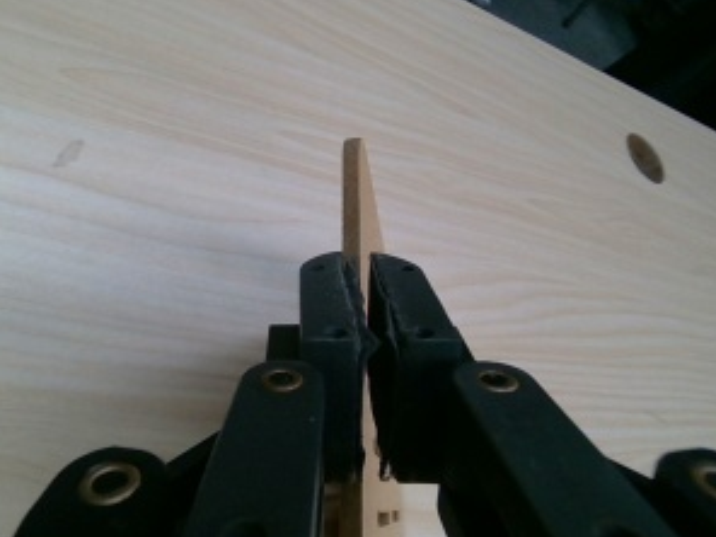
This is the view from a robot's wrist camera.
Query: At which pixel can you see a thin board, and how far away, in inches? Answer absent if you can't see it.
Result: (356, 201), 5.0 inches
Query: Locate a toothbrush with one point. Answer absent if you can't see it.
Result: absent
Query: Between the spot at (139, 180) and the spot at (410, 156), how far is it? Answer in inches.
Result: 6.2 inches
